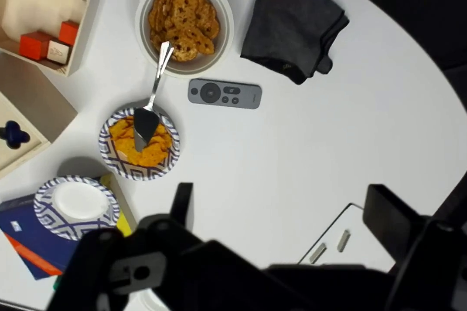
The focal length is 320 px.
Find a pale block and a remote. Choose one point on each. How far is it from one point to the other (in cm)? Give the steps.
Pale block: pixel (58, 51), depth ≈ 51.8 cm
Remote: pixel (225, 94), depth ≈ 60.2 cm
Gap in the image plane ≈ 27.6 cm
Depth gap = 60.2 − 51.8 = 8.4 cm
Distance = √(gap in the image plane² + depth gap²) = √(27.6² + 8.4²) = 28.8 cm
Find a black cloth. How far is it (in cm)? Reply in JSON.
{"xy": [291, 36], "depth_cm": 55.5}
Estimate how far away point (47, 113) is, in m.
0.51
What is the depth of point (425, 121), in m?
0.69
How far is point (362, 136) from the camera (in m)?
0.68
